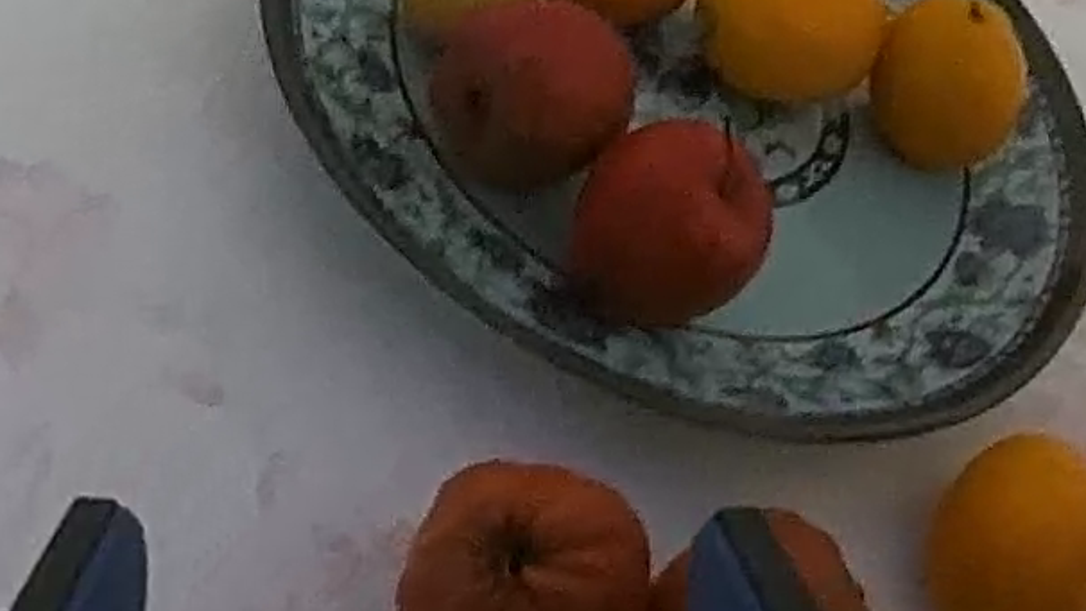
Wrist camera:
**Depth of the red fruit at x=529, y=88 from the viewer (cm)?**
16.7 cm

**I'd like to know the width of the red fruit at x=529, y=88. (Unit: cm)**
3.3 cm

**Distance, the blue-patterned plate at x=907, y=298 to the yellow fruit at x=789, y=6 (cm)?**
5.8 cm

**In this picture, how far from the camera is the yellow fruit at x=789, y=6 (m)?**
0.190 m

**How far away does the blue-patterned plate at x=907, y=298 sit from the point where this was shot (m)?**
0.187 m

